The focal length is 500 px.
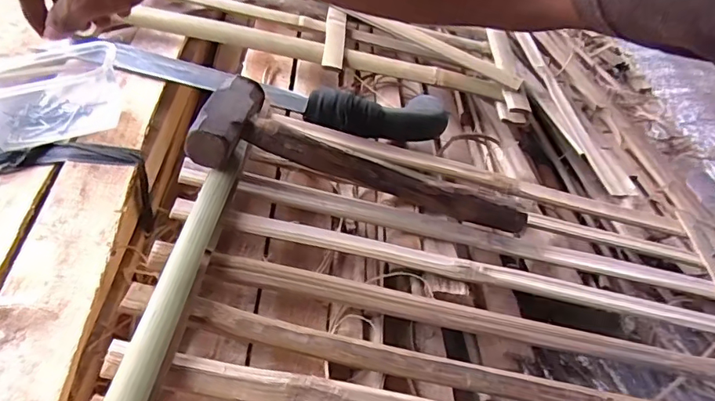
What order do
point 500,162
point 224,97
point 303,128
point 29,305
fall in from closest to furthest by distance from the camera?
point 29,305 → point 224,97 → point 303,128 → point 500,162

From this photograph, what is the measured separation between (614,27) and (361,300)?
22.0 centimetres

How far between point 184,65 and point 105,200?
0.181 m

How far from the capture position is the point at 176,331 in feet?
0.927

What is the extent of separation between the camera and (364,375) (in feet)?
1.064

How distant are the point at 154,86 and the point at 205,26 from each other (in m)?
0.098

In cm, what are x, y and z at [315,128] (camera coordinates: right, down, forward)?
(-3.8, -6.5, 45.1)

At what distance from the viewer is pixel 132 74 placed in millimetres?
465

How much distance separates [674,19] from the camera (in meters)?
0.215

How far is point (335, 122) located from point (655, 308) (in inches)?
12.30

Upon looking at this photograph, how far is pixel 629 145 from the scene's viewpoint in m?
0.689

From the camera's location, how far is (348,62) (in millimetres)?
550

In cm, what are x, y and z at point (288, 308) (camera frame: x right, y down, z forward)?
(-4.8, 7.5, 34.6)

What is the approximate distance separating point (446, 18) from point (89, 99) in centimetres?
30.6

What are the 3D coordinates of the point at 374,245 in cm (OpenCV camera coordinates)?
(1.2, 3.3, 37.1)

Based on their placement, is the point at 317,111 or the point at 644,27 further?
the point at 317,111

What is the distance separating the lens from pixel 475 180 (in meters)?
0.470

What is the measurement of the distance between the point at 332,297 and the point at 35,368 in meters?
0.173

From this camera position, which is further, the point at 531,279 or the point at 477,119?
the point at 477,119

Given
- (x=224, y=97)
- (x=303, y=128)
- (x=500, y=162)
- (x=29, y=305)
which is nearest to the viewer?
(x=29, y=305)

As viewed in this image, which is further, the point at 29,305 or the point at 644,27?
the point at 29,305

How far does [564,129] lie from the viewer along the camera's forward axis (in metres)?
0.595

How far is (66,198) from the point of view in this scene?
35.3 centimetres
